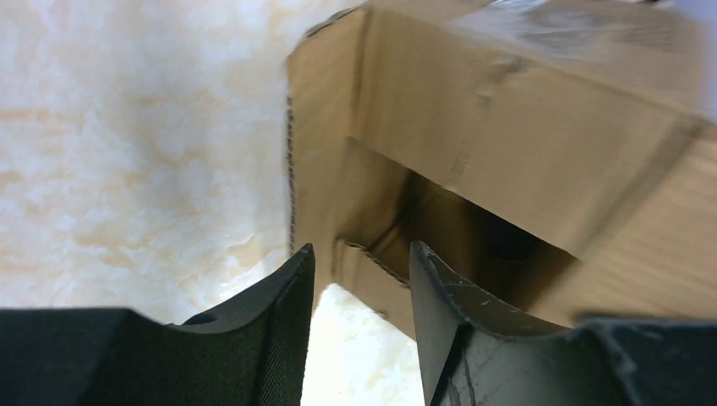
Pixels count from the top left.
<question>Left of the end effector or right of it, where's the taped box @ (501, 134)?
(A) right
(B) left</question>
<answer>A</answer>
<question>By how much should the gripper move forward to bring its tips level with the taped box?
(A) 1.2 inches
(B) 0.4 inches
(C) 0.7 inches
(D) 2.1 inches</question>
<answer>D</answer>
